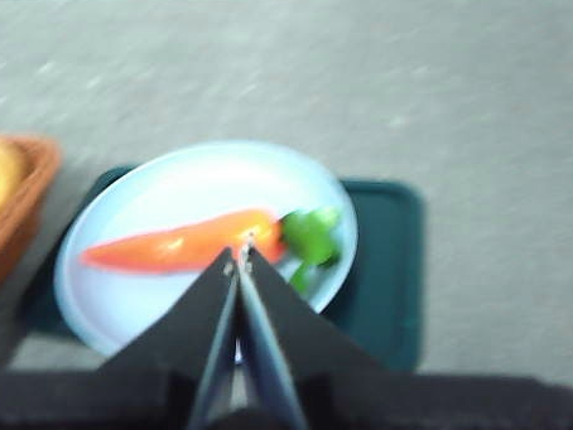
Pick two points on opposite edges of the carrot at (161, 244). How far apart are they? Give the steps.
Real span: about 14.0 cm
Edges: (84, 251), (279, 234)
Span in the image = sqrt((279 - 84)^2 + (251 - 234)^2) = 196 px
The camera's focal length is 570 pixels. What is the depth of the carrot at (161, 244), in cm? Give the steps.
Depth = focal length * real span / span in the image = 570 * 14.0 / 196 = 40.7 cm
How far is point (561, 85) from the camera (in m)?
0.52
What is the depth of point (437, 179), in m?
0.45
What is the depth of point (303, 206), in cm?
42.0
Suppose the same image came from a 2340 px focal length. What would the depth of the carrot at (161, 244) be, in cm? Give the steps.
Depth = focal length * real span / span in the image = 2340 * 14.0 / 196 = 167.1 cm
